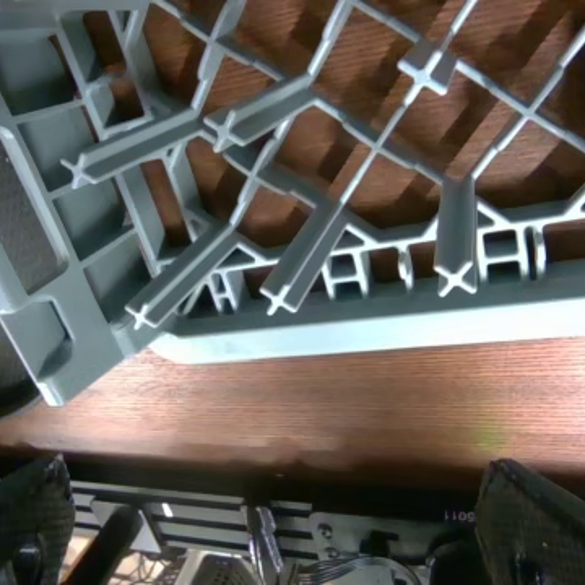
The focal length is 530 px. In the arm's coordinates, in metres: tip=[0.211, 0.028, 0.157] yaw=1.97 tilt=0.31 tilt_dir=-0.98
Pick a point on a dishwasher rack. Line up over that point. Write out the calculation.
Dishwasher rack: at (298, 244)
Where the gripper would land: (390, 204)
Error right in the image ≈ -0.026 m
Error up in the image ≈ 0.001 m
Image right, in the arm's axes = (cos(yaw), sin(yaw)) = (cos(1.97), sin(1.97)) = (-0.389, 0.921)
Image up, in the arm's axes = (-sin(yaw), cos(yaw)) = (-0.921, -0.389)
Move = error right × image right + error up × image up = -0.026 × (-0.389, 0.921) + 0.001 × (-0.921, -0.389) = (0.009, -0.024) m
New position = tip + move = (0.211, 0.028) + (0.009, -0.024) = (0.220, 0.004) m
Length of the move = √(0.009² + (-0.024)²) = 0.026 m
Already lined up (within 0.02 m)? 0.026 ≥ 0.02, so no
